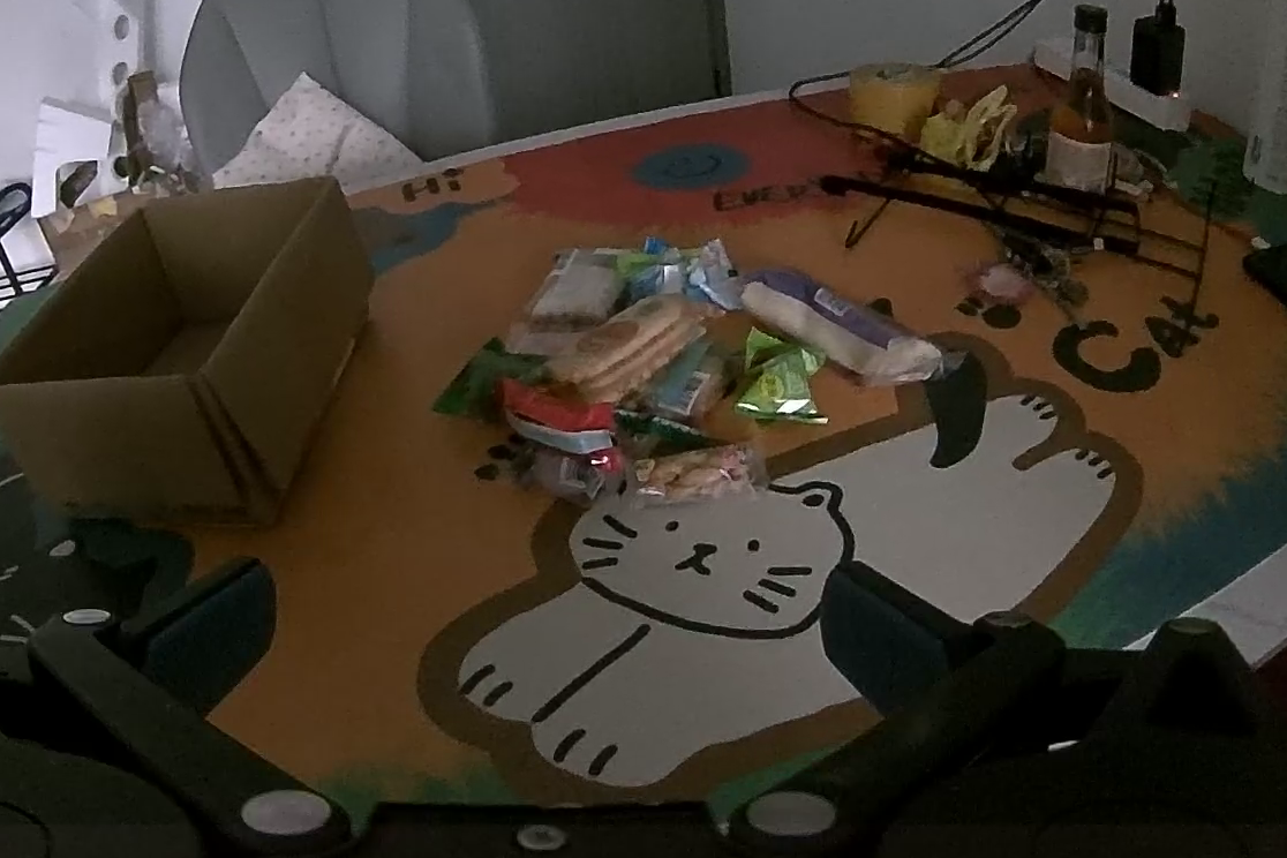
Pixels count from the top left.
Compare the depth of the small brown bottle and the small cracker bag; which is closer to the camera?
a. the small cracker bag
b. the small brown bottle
a
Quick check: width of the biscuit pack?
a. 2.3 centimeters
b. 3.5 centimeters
b
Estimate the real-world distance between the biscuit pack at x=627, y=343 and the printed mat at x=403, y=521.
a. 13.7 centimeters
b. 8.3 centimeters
a
